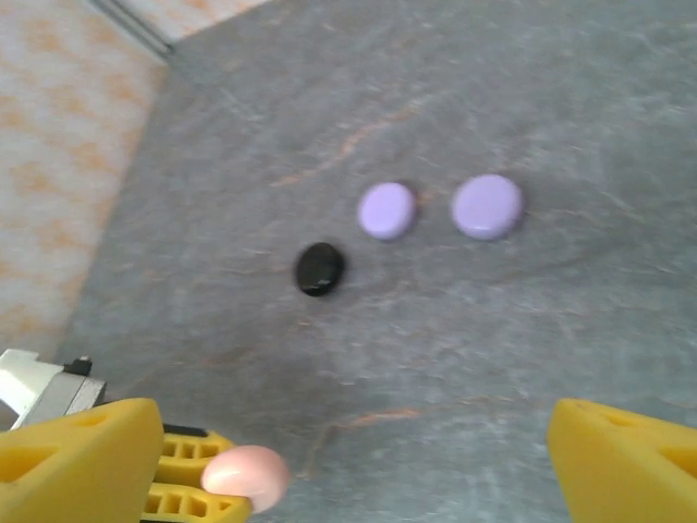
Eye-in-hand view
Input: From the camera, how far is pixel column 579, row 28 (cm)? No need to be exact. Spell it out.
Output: Thirty-three centimetres.
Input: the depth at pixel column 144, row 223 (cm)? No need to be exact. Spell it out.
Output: Sixty centimetres.
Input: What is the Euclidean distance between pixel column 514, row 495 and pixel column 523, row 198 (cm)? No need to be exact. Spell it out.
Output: Twenty centimetres.
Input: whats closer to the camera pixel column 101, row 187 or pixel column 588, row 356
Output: Pixel column 588, row 356.
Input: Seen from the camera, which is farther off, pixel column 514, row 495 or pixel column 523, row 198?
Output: Pixel column 523, row 198.
